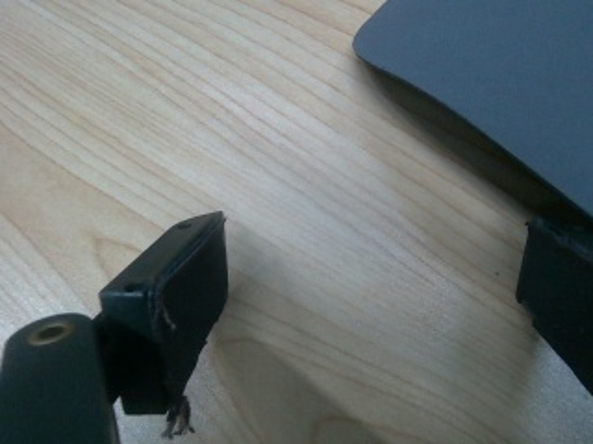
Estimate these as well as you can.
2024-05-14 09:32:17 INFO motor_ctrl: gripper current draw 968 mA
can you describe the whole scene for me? it's a close-up of a light wood-grain surface, with dark gripper fingers at the lower left and right edges. a flat, smooth grey object with a rounded corner pokes in from the top right. the wood between the fingers is empty.
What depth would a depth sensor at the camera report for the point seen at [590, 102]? about 3.4 in
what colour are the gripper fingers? the gripper fingers are black.
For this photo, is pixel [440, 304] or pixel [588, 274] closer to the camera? pixel [588, 274]
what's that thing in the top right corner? a flat dark grey panel with a rounded corner
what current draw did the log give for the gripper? 968 mA
